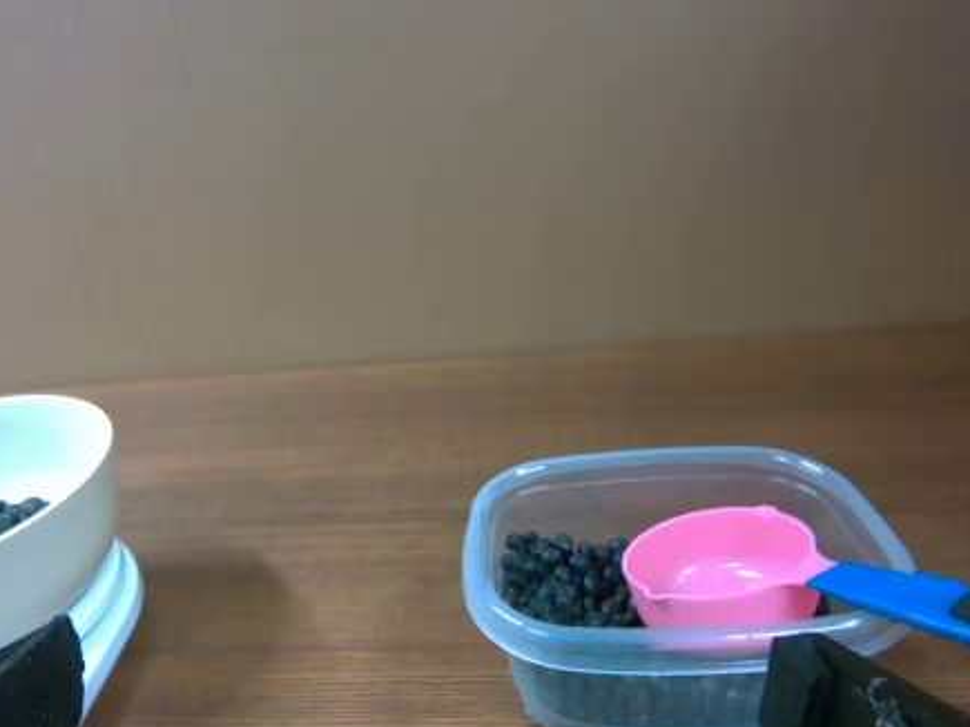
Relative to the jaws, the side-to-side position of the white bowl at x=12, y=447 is 234 millimeters to the left.
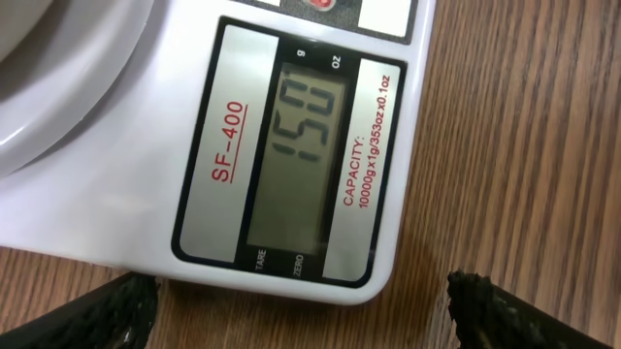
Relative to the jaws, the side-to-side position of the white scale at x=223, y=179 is 23 millimeters to the left.
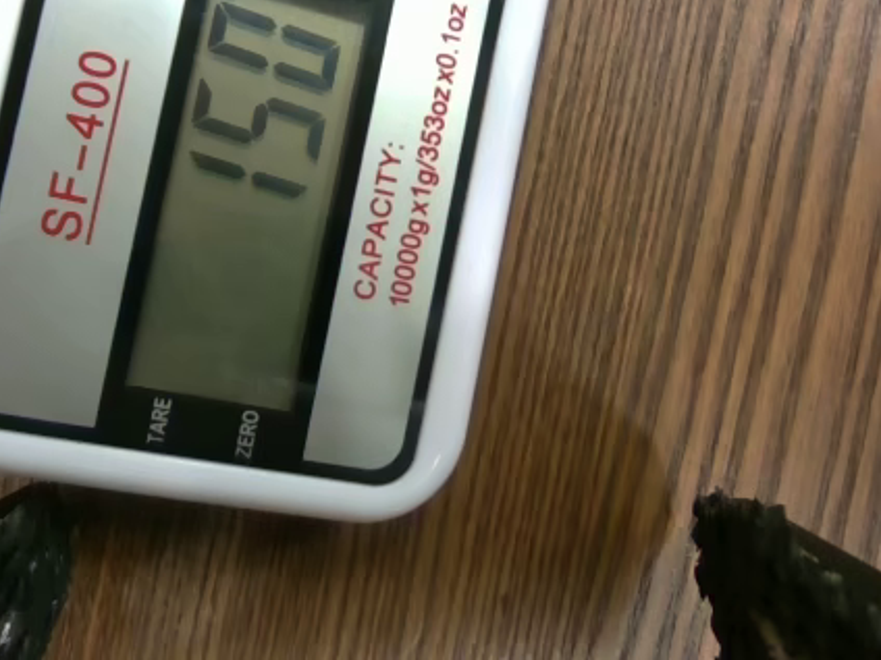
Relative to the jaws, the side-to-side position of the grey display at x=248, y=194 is 18 millimeters to the left.
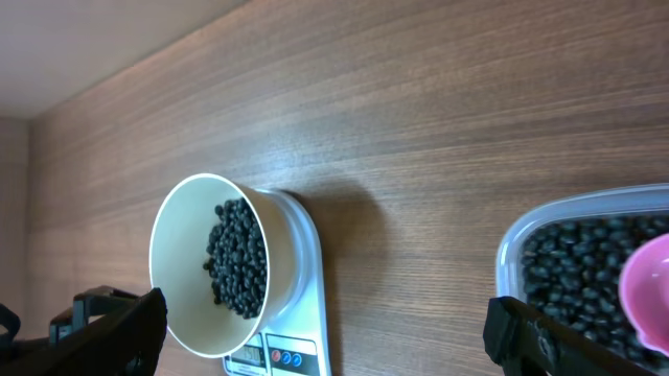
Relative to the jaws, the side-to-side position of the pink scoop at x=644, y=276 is 179 millimeters to the right.
